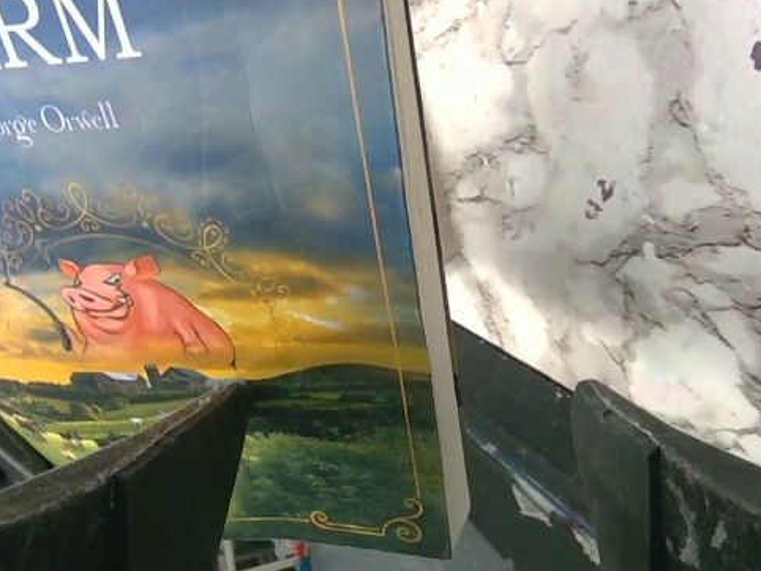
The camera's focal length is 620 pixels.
can u tell if the book at <176, 182> is left or right of gripper
Answer: left
How far forward is the book at <176, 182>, measured from the fingertips along where the gripper points (cm)? No need to be exact. Just the number.
Answer: 2
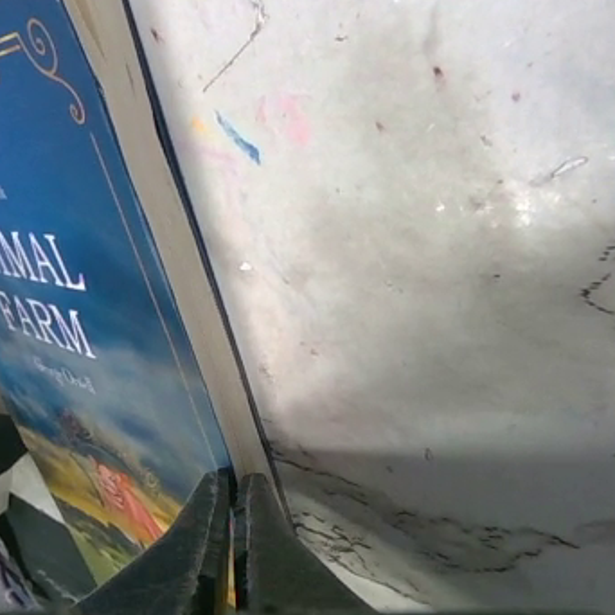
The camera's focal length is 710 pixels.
can u tell if the book at <9, 121> is left or right of gripper
Answer: left
How far forward is the book at <9, 121>, measured from the fingertips along where the gripper points (cm)? No need to be exact. Just the number.
Answer: 5
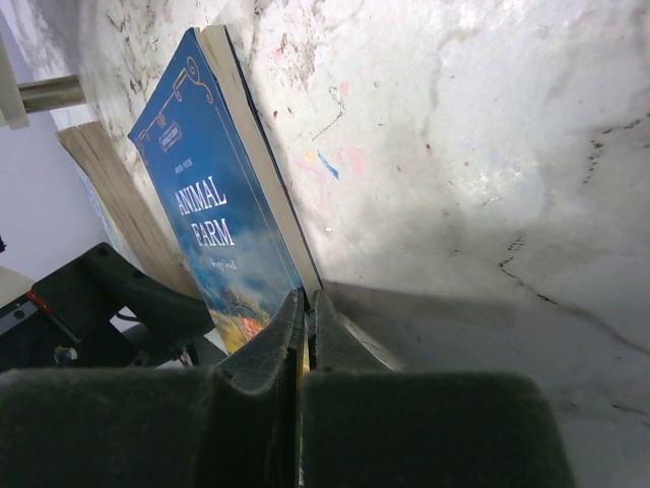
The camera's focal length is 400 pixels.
can u tell if the book at <197, 134> is left or right of gripper
Answer: left
How far forward is the book at <197, 134>, measured from the fingertips along where the gripper points (cm)? No need to be exact. Just the number.
Answer: 6
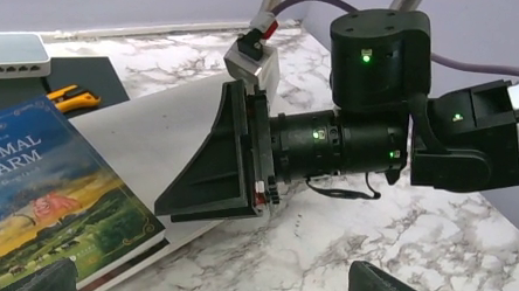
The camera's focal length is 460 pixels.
can u tell if the book at <59, 202> is left or right of gripper
Answer: left
How far forward is the book at <59, 202>, measured from the fingertips along where the gripper points (cm)? No need to be exact. Just the number.
Answer: 19
